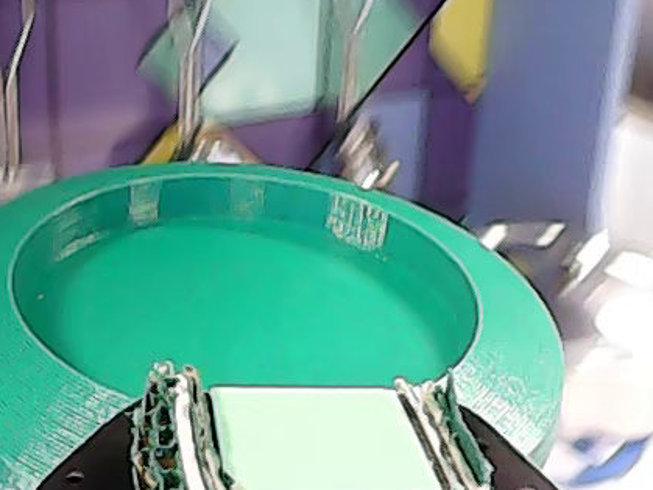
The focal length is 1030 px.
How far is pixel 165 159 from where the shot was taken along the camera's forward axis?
38.1cm

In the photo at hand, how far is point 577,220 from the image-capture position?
43.3 cm

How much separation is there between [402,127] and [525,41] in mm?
64

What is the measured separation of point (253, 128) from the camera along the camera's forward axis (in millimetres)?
400

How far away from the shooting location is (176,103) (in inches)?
14.85

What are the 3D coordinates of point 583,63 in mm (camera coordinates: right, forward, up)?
(105, 412, 74)

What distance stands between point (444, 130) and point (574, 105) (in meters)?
0.063

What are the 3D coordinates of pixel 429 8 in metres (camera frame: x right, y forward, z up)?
(0.043, 0.429, 0.100)

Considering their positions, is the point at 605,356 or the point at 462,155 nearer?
the point at 605,356

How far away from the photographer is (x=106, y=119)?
1.196 ft

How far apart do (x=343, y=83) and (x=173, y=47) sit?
0.258 feet

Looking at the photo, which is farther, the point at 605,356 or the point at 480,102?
the point at 480,102

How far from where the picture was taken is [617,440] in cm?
35.2

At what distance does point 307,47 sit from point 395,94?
51mm

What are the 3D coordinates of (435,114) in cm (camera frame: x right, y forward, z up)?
(4.8, 45.1, 5.7)

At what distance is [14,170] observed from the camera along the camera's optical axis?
35.2 cm

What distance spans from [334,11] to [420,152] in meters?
0.083

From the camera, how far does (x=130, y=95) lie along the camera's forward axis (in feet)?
1.201

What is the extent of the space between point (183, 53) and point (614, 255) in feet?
0.582

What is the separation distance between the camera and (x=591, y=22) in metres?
0.404
